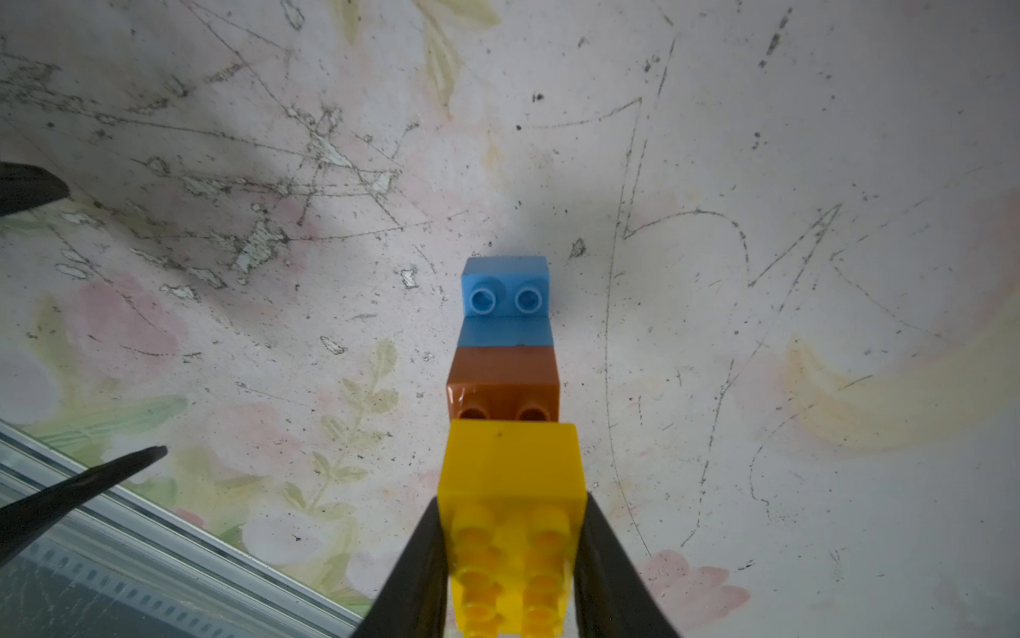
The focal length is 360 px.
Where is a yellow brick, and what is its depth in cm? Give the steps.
Position in the image: (511, 481)
Edges: (443, 529), (579, 529)
Size in the image = 579 - 443 = 136 px
True size ≈ 3.0 cm
Depth = focal length · true size / size in the image = 360 · 3.0 / 136 = 7.9 cm
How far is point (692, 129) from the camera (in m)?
0.158
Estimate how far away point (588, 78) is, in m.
0.151
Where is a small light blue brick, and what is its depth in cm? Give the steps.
Position in the image: (504, 284)
Edges: (461, 287), (549, 286)
Size in the image = √((549 - 461)² + (287 - 286)²) = 88 px
True size ≈ 3.1 cm
Depth = focal length · true size / size in the image = 360 · 3.1 / 88 = 12.7 cm
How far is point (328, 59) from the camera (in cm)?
15.1
